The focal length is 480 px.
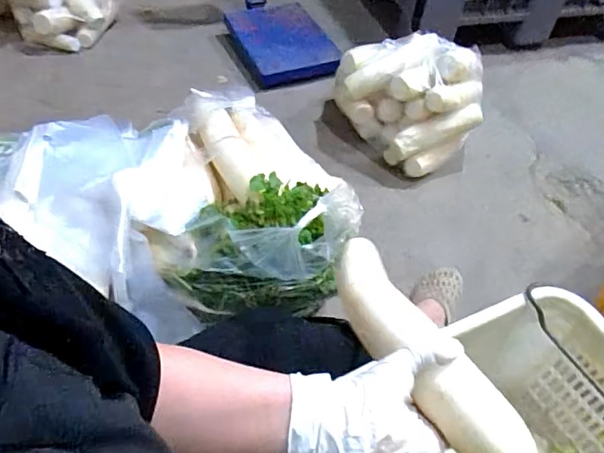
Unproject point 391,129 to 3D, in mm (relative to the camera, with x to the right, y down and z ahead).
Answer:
(243, -264, 1273)

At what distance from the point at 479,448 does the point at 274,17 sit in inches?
62.44

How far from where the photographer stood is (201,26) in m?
1.704

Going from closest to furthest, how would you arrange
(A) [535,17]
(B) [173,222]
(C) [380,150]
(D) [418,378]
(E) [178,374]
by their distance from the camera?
(E) [178,374] → (D) [418,378] → (B) [173,222] → (C) [380,150] → (A) [535,17]

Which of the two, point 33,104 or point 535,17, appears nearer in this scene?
point 33,104

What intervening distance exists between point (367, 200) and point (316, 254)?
0.513m

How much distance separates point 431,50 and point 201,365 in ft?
3.372

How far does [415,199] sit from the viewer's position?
4.042ft

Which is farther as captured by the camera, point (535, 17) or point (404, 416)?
point (535, 17)

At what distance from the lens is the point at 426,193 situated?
1244 mm

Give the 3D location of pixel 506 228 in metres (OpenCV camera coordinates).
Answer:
(0.489, 0.000, 1.156)

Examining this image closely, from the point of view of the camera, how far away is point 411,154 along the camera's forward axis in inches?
47.47

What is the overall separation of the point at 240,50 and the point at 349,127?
1.545 feet

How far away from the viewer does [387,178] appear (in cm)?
128.5

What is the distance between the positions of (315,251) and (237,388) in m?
0.377

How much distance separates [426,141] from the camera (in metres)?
1.198

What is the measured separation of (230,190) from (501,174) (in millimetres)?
846

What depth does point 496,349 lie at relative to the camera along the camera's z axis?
2.644ft

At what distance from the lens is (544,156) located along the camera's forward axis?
4.519ft

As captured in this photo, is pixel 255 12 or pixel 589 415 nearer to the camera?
pixel 589 415

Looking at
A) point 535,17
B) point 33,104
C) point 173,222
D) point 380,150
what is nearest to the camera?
point 173,222

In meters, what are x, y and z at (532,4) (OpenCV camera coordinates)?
(0.818, -0.786, 1.616)

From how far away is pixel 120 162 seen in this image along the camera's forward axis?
757mm
